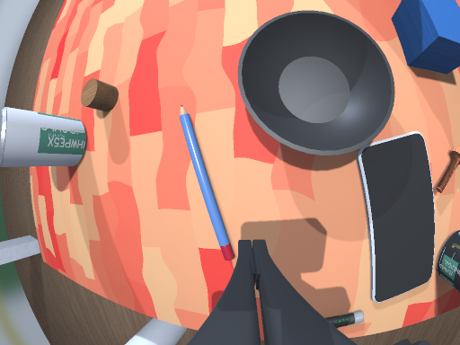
How much further along its pointing direction must the tool tip go to reach the level of the can near (39, 139)?
=> Estimated 3.4 cm.
How far left or right should I steer the arm to line up with the bowl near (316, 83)?
=> For the bowl: 5.5 cm to the right.
What's the fingertip-to-target distance if the target is the phone?
=> I estimate 12.4 cm.
Please estimate how far the cylinder near (99, 95) lies ahead of the gripper tips along its pointing axis.
=> About 7.0 cm, forward only.
How far must you still advance to be level with the pen near (206, 185)?
=> 4.4 cm more.
